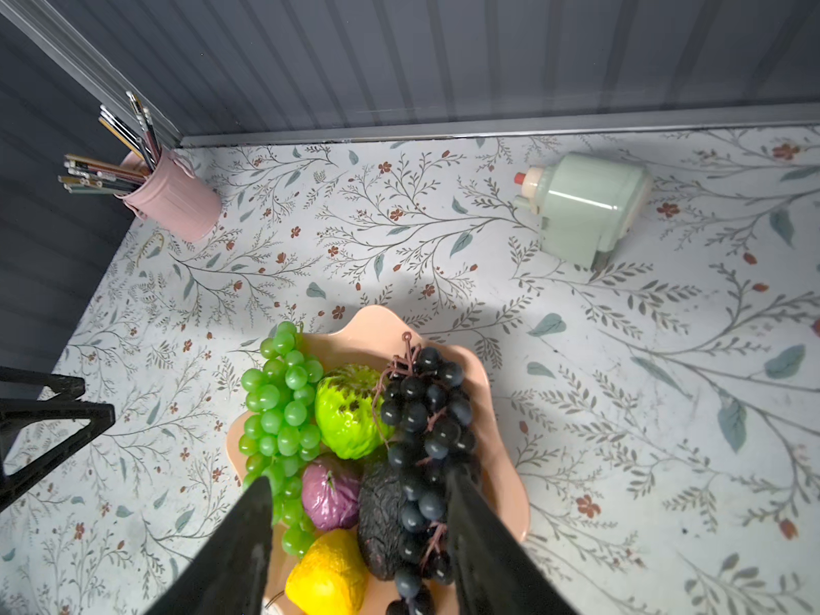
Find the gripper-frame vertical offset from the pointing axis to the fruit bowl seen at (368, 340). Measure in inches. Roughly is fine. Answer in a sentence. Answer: The TCP, moving up or down in the end effector's frame to center on the fruit bowl seen at (368, 340), needs to go 4 in down.
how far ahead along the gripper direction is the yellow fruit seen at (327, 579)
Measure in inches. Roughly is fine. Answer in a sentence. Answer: Depth-wise, along the approach, the yellow fruit seen at (327, 579) lies in front of the fingers by 3 in.
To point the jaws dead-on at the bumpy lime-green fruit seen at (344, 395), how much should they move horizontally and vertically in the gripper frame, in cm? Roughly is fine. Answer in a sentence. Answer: The sideways and vertical offset from the gripper's axis to the bumpy lime-green fruit seen at (344, 395) is 2 cm left and 10 cm down.
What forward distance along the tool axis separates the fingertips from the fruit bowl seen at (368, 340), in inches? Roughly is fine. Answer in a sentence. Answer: Along the tool axis, the fruit bowl seen at (368, 340) sits beyond the tool tip by 9 in.
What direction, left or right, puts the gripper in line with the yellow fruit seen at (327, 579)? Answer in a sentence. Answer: Relative to the gripper, the yellow fruit seen at (327, 579) is on the left.
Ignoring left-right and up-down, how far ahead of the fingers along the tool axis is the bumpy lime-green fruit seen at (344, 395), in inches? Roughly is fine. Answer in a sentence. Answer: The approach depth from the fingertips to the bumpy lime-green fruit seen at (344, 395) is about 6 in.
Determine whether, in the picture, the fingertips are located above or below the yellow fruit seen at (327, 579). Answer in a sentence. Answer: In the picture, the fingertips are above the yellow fruit seen at (327, 579).
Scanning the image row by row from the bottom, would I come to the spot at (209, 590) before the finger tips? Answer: Yes.
